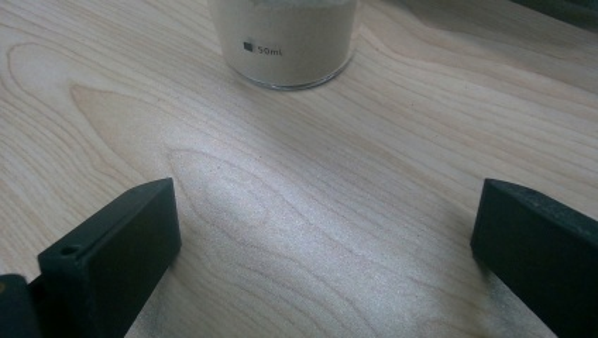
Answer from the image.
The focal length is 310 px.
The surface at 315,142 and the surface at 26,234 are 9.8 centimeters apart.
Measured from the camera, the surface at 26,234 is 9.7 centimeters away.
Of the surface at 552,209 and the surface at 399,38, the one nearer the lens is the surface at 552,209.
